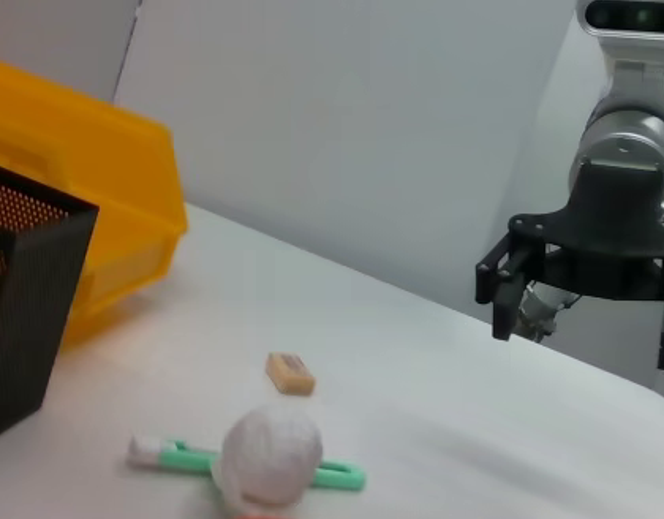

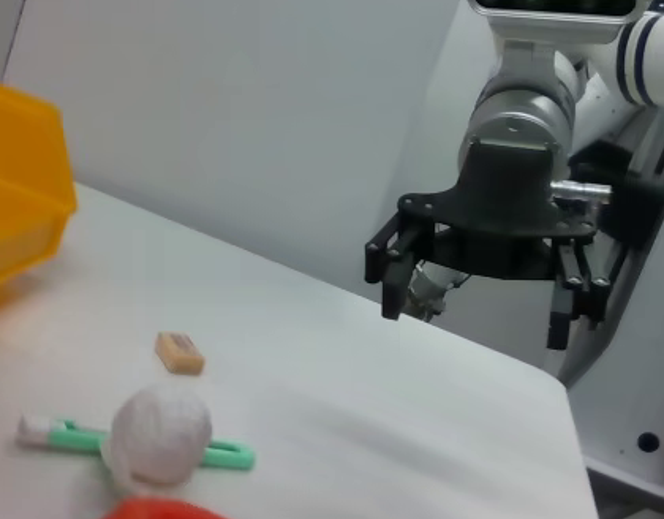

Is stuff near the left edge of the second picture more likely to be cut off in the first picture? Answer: No
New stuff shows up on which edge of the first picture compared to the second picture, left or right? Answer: Left
